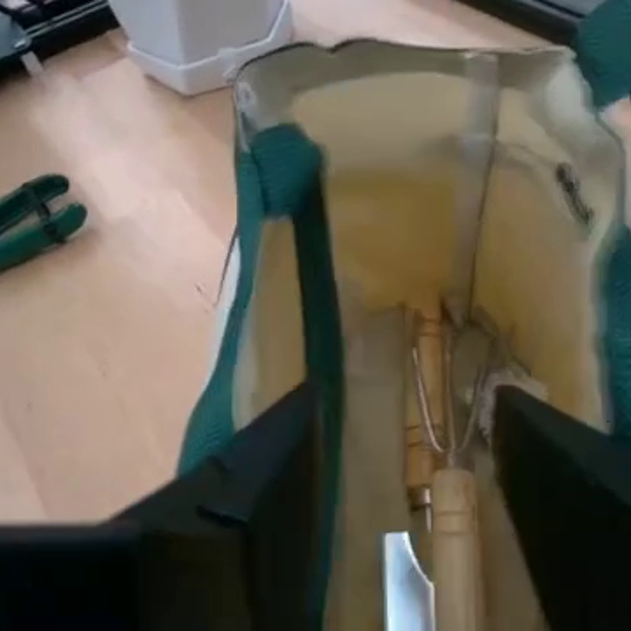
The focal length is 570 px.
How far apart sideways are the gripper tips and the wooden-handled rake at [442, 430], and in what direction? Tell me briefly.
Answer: That's 2.1 cm to the right.
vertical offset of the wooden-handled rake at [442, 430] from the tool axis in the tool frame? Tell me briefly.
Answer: I'd say 6.3 cm down.
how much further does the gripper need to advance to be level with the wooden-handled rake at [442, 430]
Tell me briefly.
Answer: That'd be 9.2 cm.
